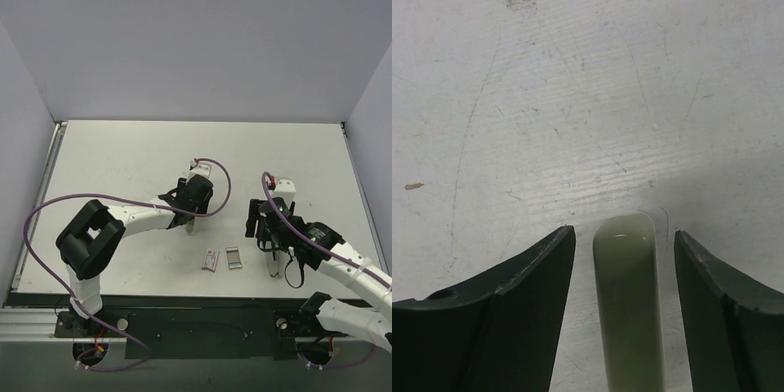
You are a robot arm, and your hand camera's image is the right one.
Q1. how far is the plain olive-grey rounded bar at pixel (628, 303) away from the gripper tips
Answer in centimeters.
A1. About 3.0 cm straight-line.

